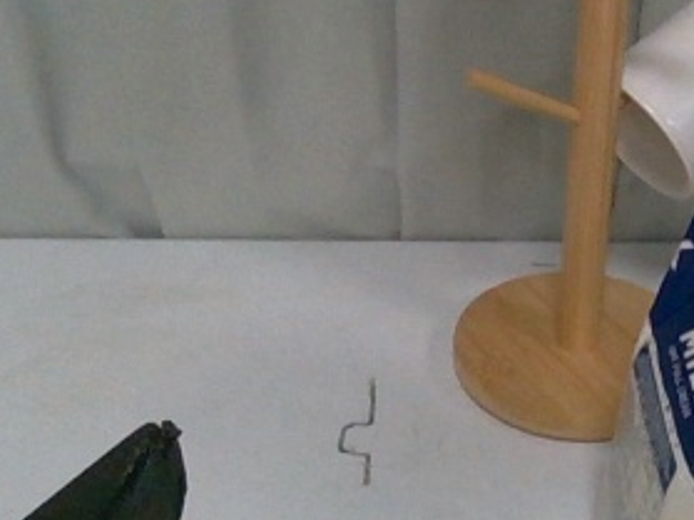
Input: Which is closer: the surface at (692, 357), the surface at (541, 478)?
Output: The surface at (692, 357).
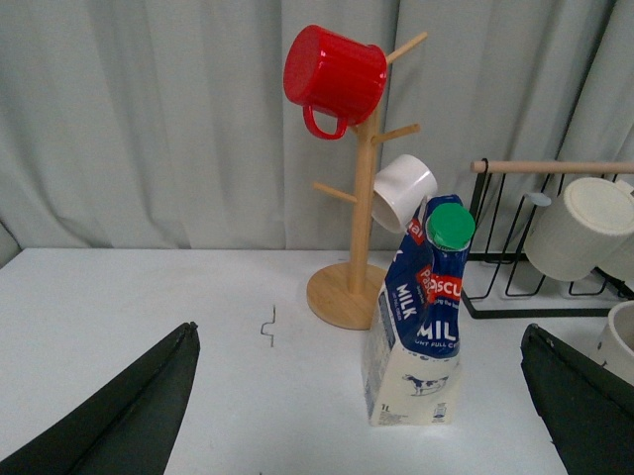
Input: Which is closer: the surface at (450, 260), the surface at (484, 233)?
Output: The surface at (450, 260).
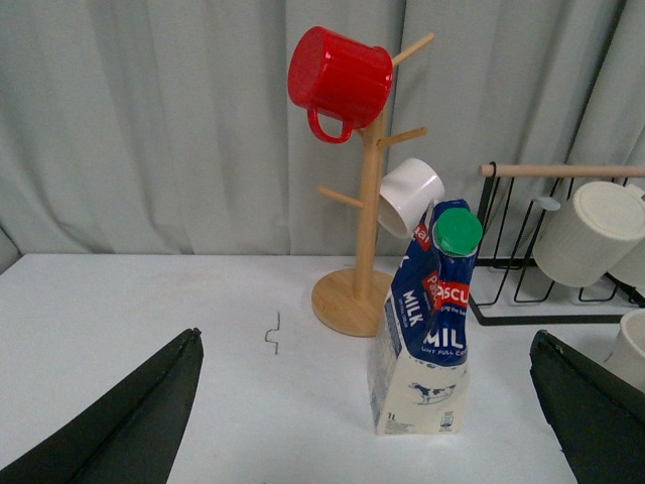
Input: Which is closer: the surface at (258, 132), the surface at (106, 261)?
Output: The surface at (258, 132).
